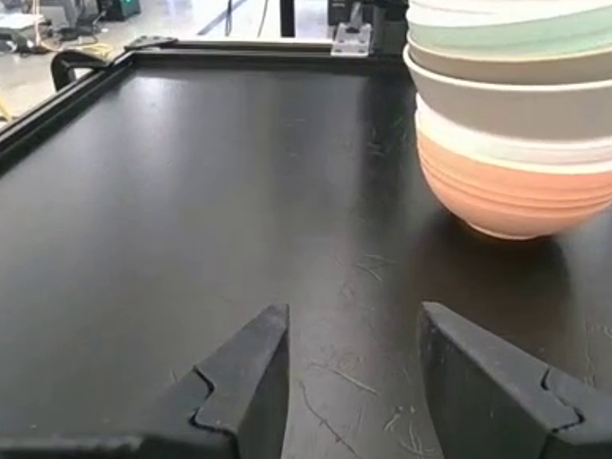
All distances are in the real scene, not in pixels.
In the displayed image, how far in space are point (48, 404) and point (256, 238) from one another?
0.17 meters

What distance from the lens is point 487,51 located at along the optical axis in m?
0.25

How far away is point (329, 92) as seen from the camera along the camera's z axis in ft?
2.05

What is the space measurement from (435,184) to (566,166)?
82mm

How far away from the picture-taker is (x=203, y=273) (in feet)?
1.13

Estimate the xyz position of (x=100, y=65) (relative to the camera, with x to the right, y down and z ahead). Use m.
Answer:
(-0.269, -0.214, 0.672)

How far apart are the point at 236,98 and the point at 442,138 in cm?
37.1

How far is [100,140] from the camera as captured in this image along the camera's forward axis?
0.53 m

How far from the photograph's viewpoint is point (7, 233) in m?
0.39

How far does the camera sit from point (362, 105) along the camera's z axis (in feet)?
1.93

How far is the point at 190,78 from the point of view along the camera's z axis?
682 millimetres

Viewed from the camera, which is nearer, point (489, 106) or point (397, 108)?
point (489, 106)

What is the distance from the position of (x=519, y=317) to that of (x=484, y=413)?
9.95 inches

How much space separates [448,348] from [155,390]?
21.6cm

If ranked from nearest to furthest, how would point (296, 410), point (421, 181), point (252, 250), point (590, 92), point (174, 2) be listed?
point (590, 92) → point (296, 410) → point (252, 250) → point (421, 181) → point (174, 2)

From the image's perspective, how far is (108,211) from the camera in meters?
0.41

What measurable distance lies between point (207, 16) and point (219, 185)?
15.856 feet

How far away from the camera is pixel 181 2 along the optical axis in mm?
5259

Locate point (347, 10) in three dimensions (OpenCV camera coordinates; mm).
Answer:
(60, -321, 754)

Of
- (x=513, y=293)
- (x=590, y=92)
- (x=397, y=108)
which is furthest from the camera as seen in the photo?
(x=397, y=108)

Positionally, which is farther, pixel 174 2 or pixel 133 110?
pixel 174 2

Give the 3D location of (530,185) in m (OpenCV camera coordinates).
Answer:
(0.121, -0.023, 0.276)
